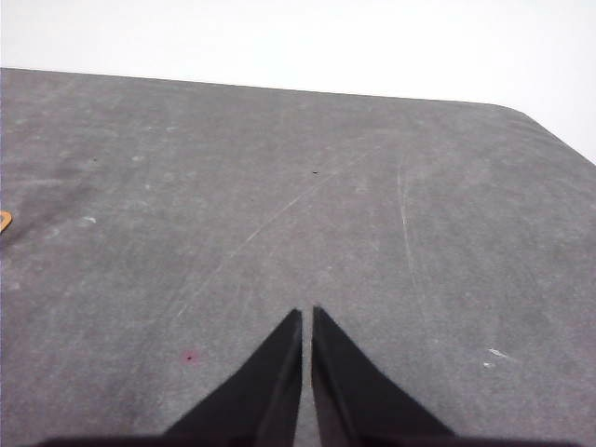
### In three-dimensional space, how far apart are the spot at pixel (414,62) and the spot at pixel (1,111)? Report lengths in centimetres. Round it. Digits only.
58

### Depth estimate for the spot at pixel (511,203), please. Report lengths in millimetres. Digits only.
438

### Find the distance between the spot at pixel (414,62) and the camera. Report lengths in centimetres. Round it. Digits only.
68

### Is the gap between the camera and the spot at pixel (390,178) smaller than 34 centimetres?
No.

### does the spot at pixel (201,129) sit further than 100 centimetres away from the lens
No.

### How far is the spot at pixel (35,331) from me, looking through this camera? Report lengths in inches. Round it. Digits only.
10

